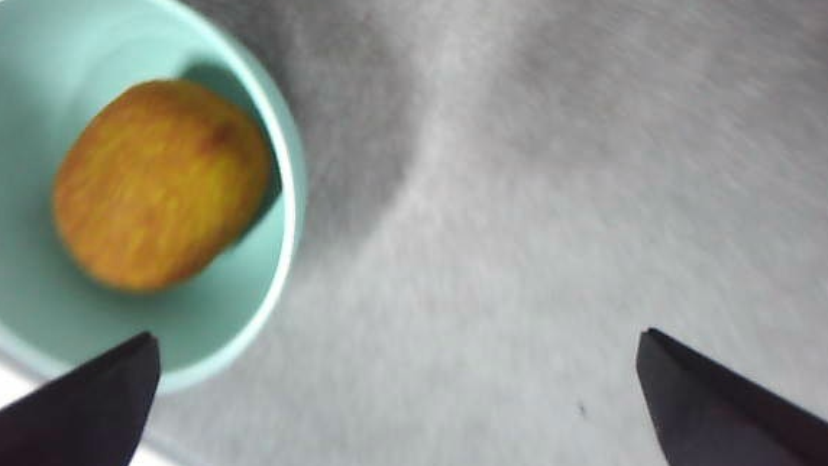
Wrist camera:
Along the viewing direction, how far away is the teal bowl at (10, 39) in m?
0.193 m
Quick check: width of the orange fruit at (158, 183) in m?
0.071 m
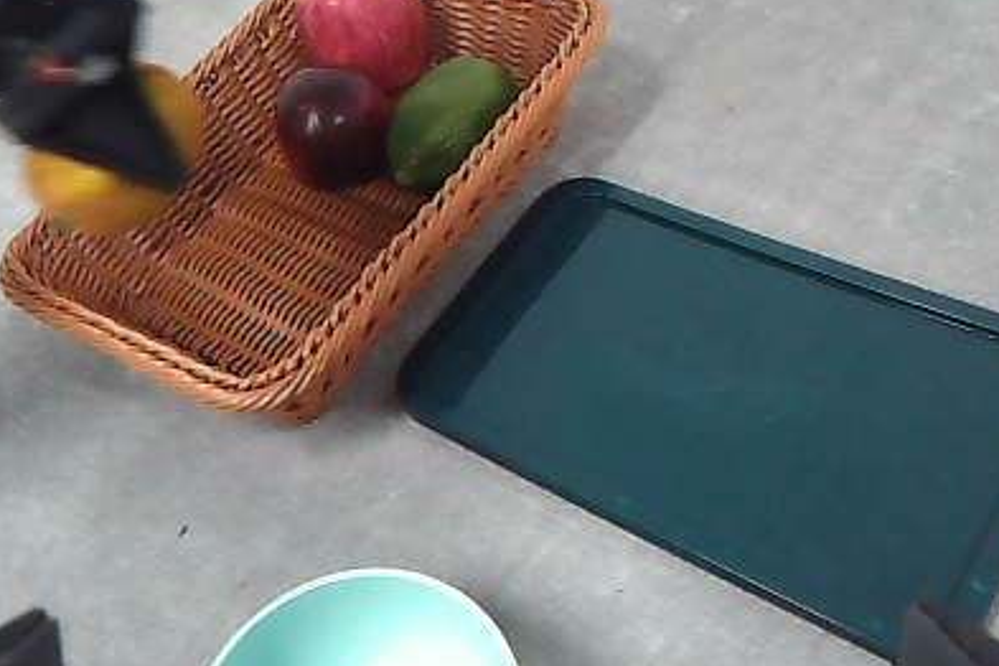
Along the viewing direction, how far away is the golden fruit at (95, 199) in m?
0.462 m
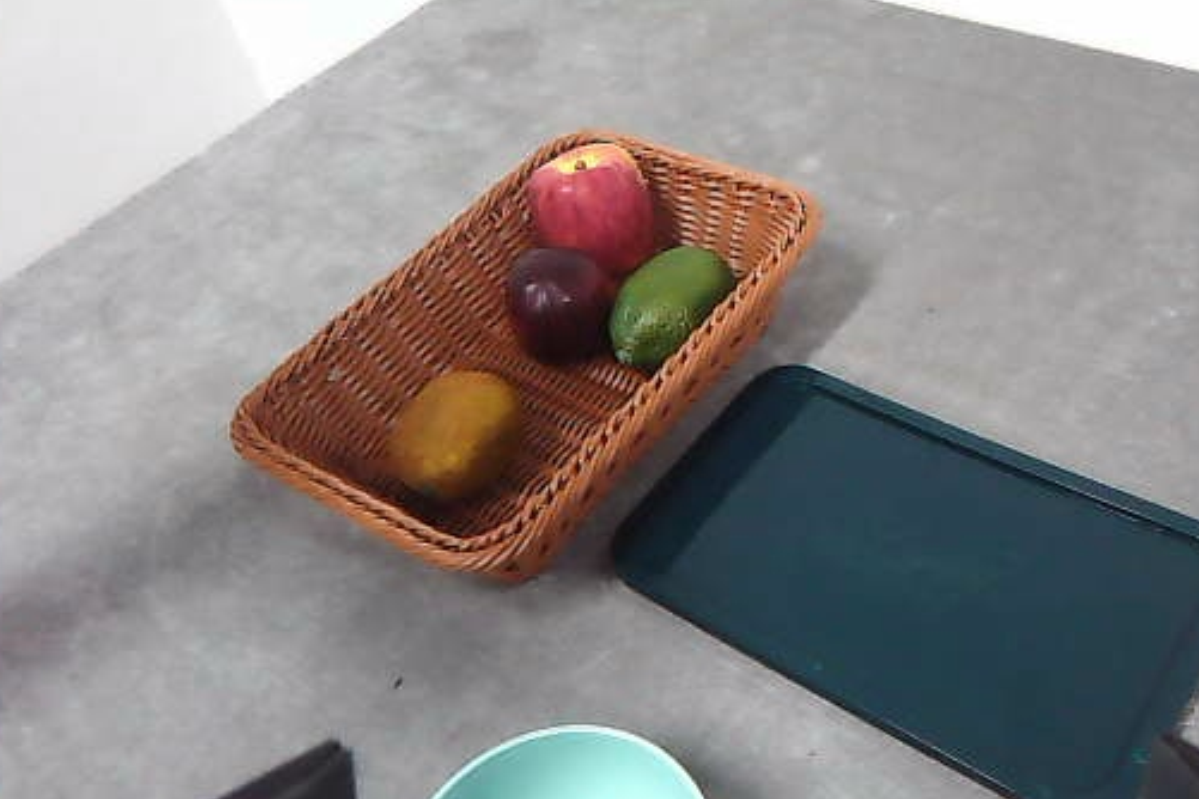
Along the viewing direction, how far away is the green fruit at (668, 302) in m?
0.557 m
